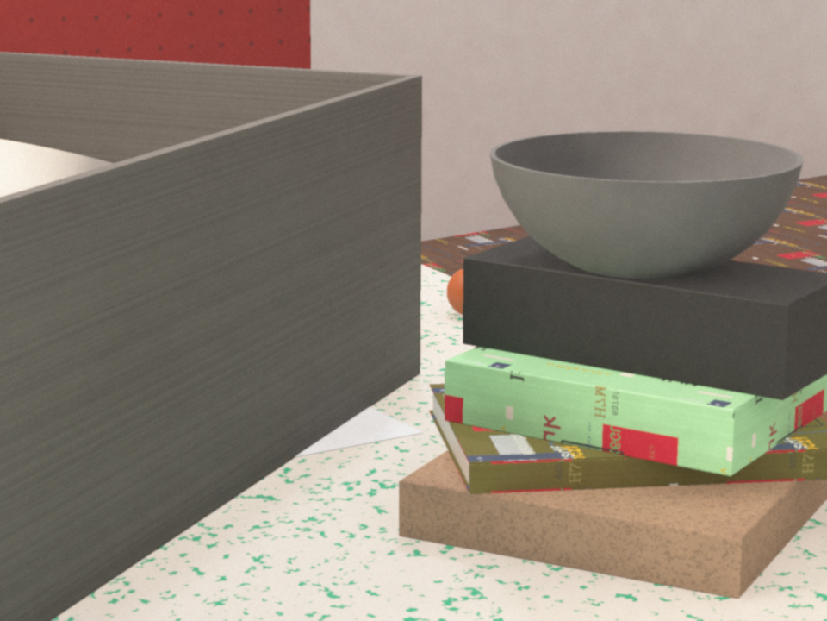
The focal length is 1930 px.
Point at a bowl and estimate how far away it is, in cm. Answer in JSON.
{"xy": [644, 211], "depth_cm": 103.5}
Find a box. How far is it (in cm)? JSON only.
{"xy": [653, 319], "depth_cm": 108.1}
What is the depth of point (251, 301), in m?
1.15
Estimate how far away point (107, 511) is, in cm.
101.9
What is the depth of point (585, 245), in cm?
106.5
